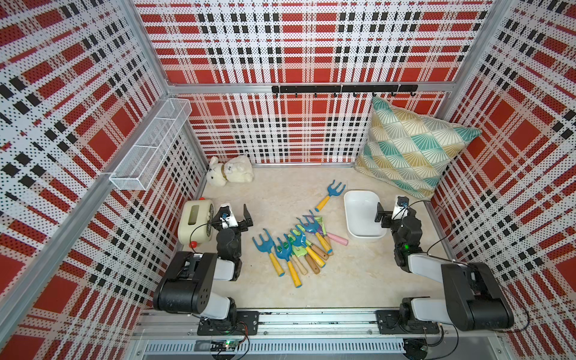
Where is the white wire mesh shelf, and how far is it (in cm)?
(139, 167), 70.7 cm
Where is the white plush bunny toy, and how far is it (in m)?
(238, 168), 1.069 m
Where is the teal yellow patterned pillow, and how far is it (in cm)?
(401, 148), 94.0 cm
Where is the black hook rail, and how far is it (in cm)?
(395, 89), 91.1 cm
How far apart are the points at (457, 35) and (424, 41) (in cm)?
11.1
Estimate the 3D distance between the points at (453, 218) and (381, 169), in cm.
37.5
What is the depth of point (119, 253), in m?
0.68
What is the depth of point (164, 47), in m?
0.81
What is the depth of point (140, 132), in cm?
75.0
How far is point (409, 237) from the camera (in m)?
0.68
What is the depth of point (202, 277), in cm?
46.5
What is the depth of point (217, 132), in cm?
111.8
